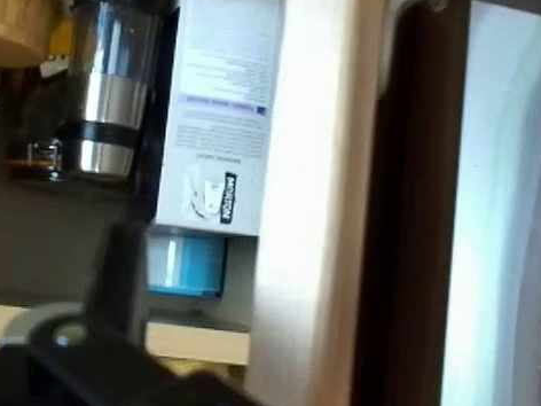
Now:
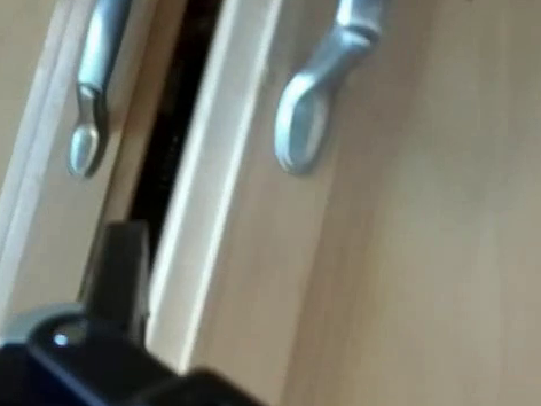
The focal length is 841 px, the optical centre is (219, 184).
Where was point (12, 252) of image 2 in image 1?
out of view
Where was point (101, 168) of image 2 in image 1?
out of view
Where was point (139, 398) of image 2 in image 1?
on the gripper
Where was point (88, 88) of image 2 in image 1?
out of view
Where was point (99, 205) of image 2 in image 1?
out of view
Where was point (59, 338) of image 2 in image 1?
on the gripper
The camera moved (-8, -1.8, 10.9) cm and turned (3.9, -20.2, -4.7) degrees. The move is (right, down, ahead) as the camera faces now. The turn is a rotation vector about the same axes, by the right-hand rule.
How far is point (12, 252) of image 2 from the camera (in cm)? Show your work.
Same point in image 1: out of view, so can't triangulate
Estimated depth ≈ 34.8 cm
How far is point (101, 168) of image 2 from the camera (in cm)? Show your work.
Same point in image 1: out of view, so can't triangulate
Estimated depth ≈ 34.9 cm
